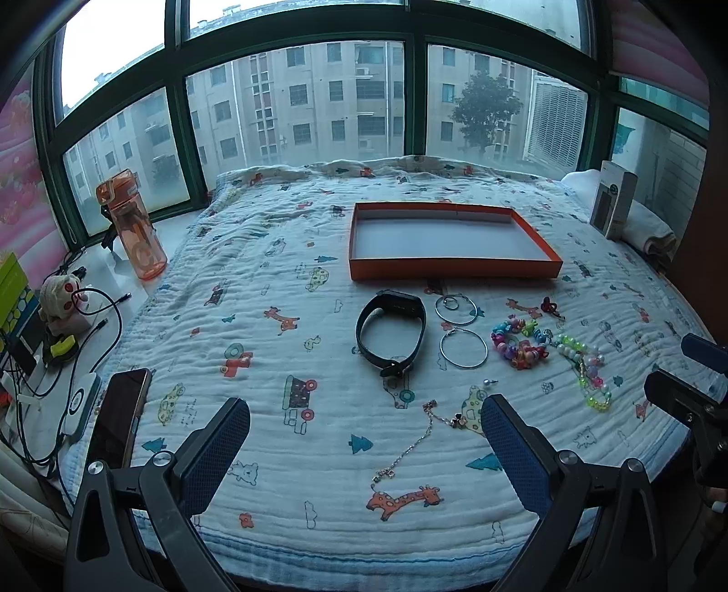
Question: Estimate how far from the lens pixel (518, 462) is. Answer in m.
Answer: 0.07 m

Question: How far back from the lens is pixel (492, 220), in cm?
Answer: 46 cm

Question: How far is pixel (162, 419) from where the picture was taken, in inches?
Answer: 8 in

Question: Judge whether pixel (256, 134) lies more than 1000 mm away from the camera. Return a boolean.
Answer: false

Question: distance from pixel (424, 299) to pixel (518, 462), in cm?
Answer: 26 cm

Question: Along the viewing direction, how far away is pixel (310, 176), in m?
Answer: 0.62 m

